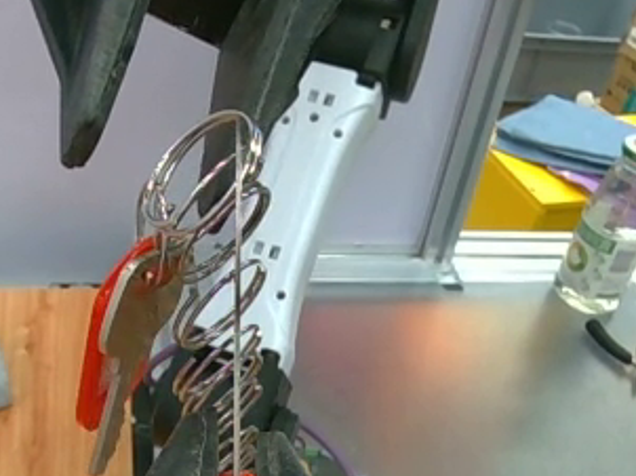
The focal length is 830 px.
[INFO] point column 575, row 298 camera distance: 83 cm
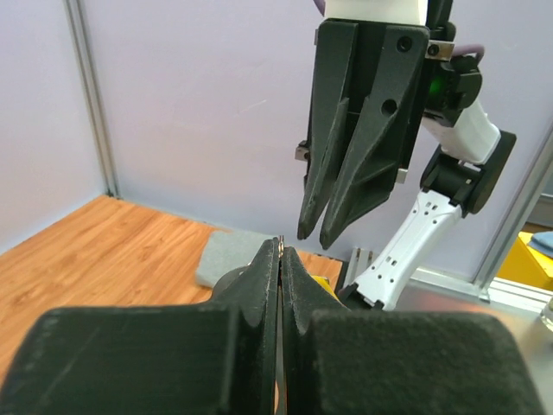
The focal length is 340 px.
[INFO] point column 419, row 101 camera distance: 21 cm
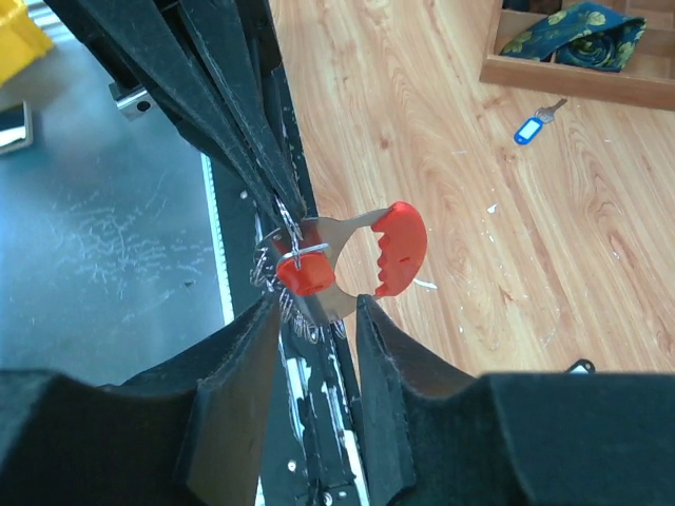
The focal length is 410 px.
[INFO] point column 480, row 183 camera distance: 56 cm
